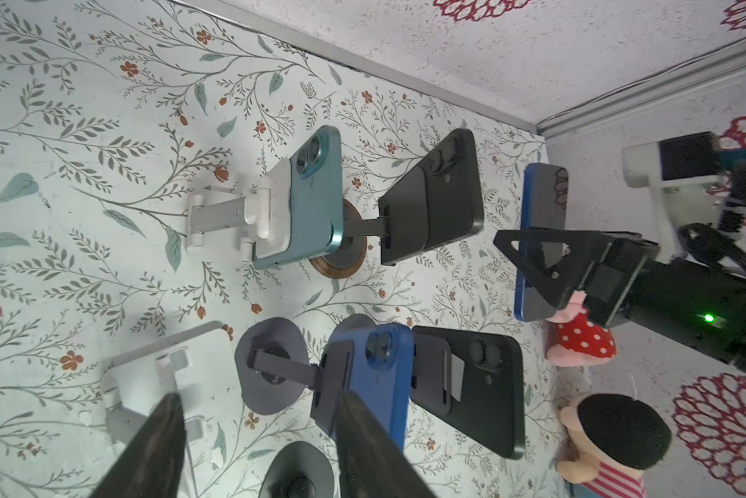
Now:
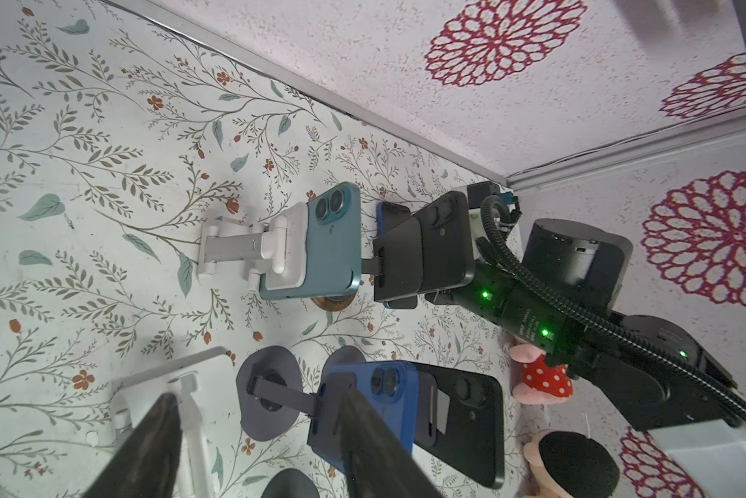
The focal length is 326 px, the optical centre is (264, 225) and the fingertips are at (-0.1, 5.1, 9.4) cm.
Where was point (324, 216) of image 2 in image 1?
[304, 168]
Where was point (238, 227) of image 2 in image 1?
[228, 196]
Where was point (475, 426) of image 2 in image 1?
[492, 391]
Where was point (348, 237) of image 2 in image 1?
[327, 187]
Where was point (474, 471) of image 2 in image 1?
[492, 440]
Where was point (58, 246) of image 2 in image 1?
[34, 226]
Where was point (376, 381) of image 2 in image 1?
[370, 347]
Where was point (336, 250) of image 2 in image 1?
[317, 204]
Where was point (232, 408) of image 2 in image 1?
[232, 382]
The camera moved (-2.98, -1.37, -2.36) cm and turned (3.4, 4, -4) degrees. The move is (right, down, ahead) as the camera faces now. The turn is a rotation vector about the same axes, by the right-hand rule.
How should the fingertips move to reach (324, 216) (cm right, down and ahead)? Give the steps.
Match in image 1: (304, 168)
Lens distortion: small
With the camera's turn undone = (304, 168) rotated by (-3.4, -4, 4) degrees = (284, 190)
Disparity in x = 284 - 324 = -40 px
Pixels from centre = 284 - 264 = 20 px
Depth = (focal length × move right - pixels from centre × move ahead) / disparity = (326 × (-2.98) - 20 × (-2.36)) / (-40) = (-971.48 - (-47.2)) / (-40) = -924.28 / (-40) = 23.1 cm
Right of the camera = (x - centre x) × depth / focal length = (324 - 264) × 23.1 / 326 = 4.3 cm
Down from the camera = (y - centre y) × depth / focal length = (216 - 225) × 23.1 / 326 = -0.6 cm
Offset = (right, down, depth) - fingertips = (4.3, -0.6, 23.1) - (-0.1, 5.1, 9.4) = (4.4, -5.7, 13.7) cm
Between the fingers? no
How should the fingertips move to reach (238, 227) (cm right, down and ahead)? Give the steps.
Match in image 1: (228, 196)
Lens distortion: small
With the camera's turn undone = (228, 196) rotated by (-3.4, -4, 4) degrees = (206, 212)
Disparity in x = 206 - 238 = -32 px
Pixels from centre = 206 - 264 = -58 px
Depth = (focal length × move right - pixels from centre × move ahead) / disparity = (326 × (-2.98) - (-58) × (-2.36)) / (-32) = (-971.48 - 136.88) / (-32) = -1108.36 / (-32) = 34.6 cm
Right of the camera = (x - centre x) × depth / focal length = (238 - 264) × 34.6 / 326 = -2.8 cm
Down from the camera = (y - centre y) × depth / focal length = (227 - 225) × 34.6 / 326 = 0.2 cm
Offset = (right, down, depth) - fingertips = (-2.8, 0.2, 34.6) - (-0.1, 5.1, 9.4) = (-2.7, -4.9, 25.2) cm
Between the fingers? no
